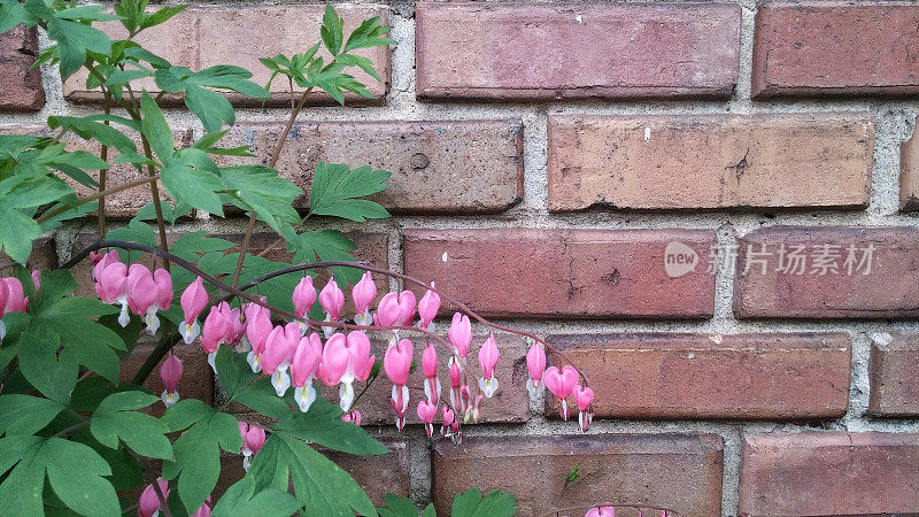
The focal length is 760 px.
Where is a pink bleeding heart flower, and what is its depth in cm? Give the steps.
Location: (399, 378)
Endpoints: (399, 341), (400, 430)
Span in the image = sqrt((400 - 399)^2 + (430 - 341)^2) = 89 px
Actual span: about 4.1 cm
Distance = focal length * actual span / span in the image = 760 * 4.1 / 89 = 35.0 cm
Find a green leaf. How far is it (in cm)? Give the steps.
Location: (329, 430)
Endpoints: (280, 418), (388, 449)
Span in the image = sqrt((388 - 280)^2 + (449 - 418)^2) = 112 px
Actual span: about 5.6 cm
Distance = focal length * actual span / span in the image = 760 * 5.6 / 112 = 38.0 cm
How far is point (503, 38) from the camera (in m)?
0.485
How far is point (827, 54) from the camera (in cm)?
48.4
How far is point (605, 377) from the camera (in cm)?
51.1
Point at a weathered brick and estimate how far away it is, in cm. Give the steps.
Location: (710, 162)
Endpoints: (549, 162), (871, 160)
Span in the image = sqrt((871 - 549)^2 + (162 - 160)^2) = 322 px
Actual span: about 20.8 cm
Distance = focal length * actual span / span in the image = 760 * 20.8 / 322 = 49.1 cm
